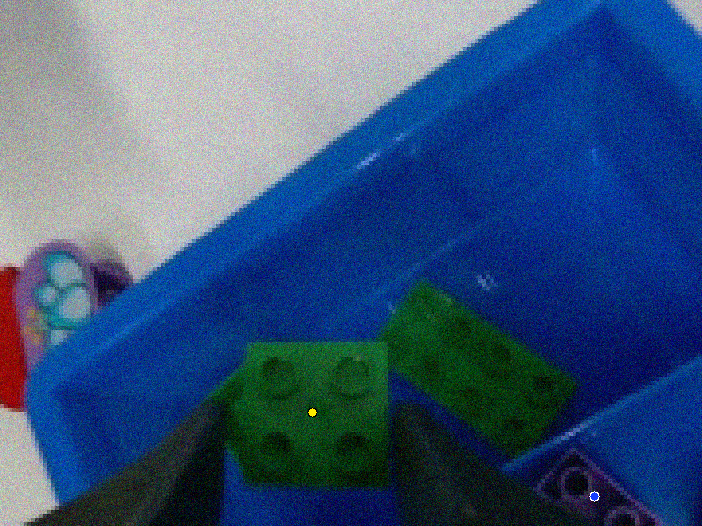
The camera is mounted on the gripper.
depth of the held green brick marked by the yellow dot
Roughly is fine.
Roughly 14cm.
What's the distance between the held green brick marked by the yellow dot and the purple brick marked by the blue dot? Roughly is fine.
Roughly 10cm.
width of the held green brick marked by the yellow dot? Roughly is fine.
Roughly 3cm.
